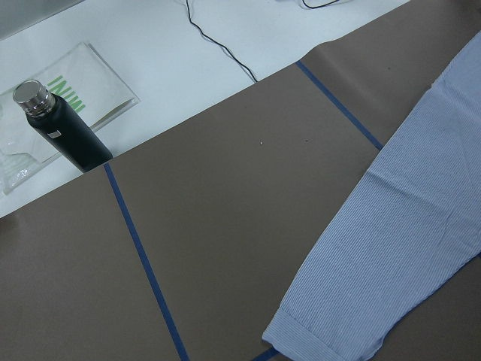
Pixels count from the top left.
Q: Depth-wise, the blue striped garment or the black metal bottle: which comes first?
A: The blue striped garment is closer to the camera.
